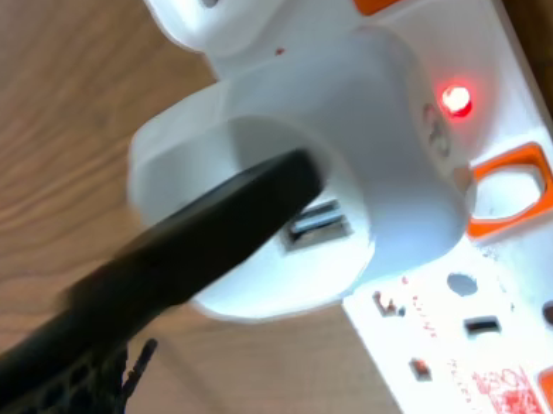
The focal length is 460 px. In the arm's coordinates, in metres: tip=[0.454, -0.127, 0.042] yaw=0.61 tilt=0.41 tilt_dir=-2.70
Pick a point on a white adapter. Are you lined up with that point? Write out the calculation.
White adapter: pixel (335, 101)
Going straight down, the gripper lands at: (405, 219)
Error right in the picture: about 0.003 m
Error up in the picture: about 0.049 m
Picture right, in the arm's axes = (cos(yaw), sin(yaw)) = (cos(0.61), sin(0.61)) = (0.820, 0.573)
Picture up, in the arm's axes = (-sin(yaw), cos(yaw)) = (-0.573, 0.820)
Move = error right * picture right + error up * picture up = 0.003 * (0.820, 0.573) + 0.049 * (-0.573, 0.820) = (-0.026, 0.042) m
Target = tip + move = (0.454, -0.127) + (-0.026, 0.042) = (0.428, -0.085) m
Length of the move = sqrt((-0.026)^2 + 0.042^2) = 0.049 m
Lined up (within 0.02 m)? 0.049 >= 0.02, so no
